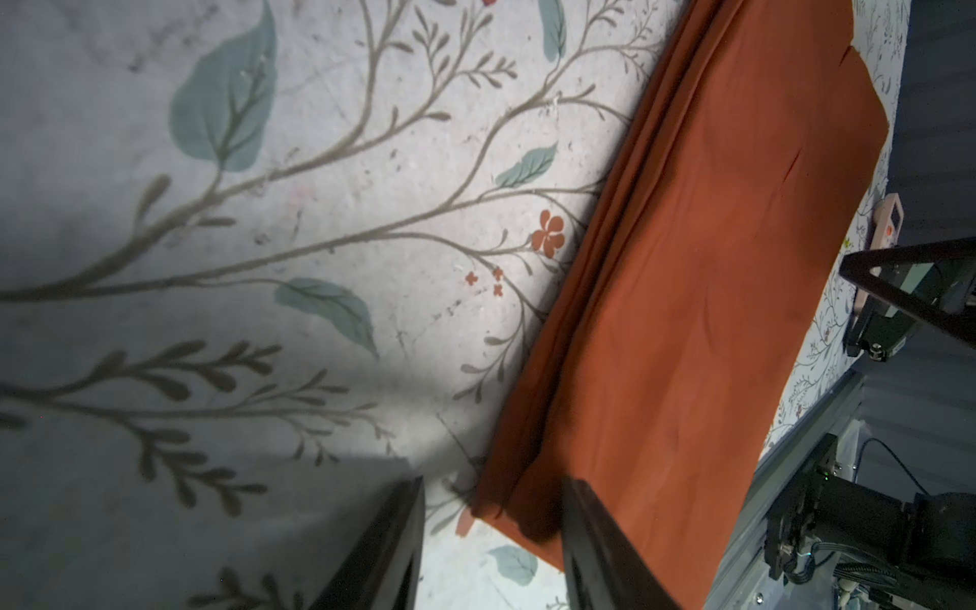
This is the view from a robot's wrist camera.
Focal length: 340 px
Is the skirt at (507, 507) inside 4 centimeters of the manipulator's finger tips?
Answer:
Yes.
